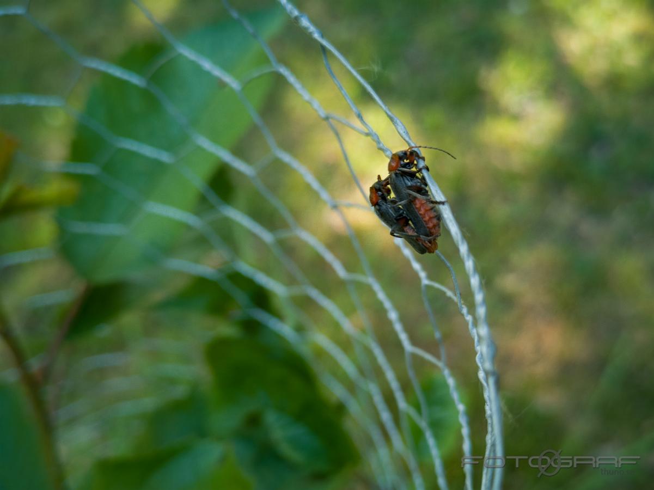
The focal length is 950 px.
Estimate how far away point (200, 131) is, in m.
0.21
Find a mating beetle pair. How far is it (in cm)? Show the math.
Location: (407, 203)
Endpoints: (394, 153), (423, 252)
Size in the image = sqrt((423 - 394)^2 + (252 - 153)^2) = 103 px
Physical size ≈ 1.4 cm
Depth = focal length * physical size / size in the image = 950 * 1.4 / 103 = 12.9 cm
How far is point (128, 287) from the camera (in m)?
0.21
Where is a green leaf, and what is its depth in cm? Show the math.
Location: (162, 135)
Endpoints: (78, 270), (262, 11)
Size in the image = sqrt((262 - 78)^2 + (270 - 11)^2) = 318 px
Physical size ≈ 6.9 cm
Depth = focal length * physical size / size in the image = 950 * 6.9 / 318 = 20.6 cm
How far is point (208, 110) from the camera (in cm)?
20.7
